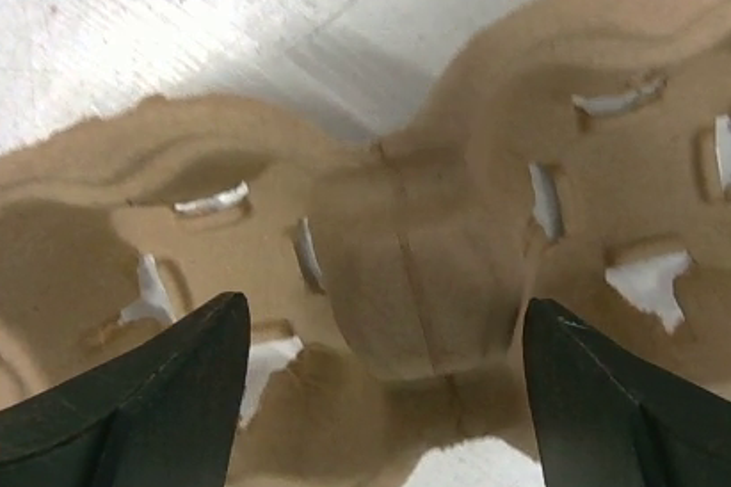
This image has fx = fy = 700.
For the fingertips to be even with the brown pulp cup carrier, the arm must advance 0.039 m.
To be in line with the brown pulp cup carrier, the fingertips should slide 0.076 m to the right.
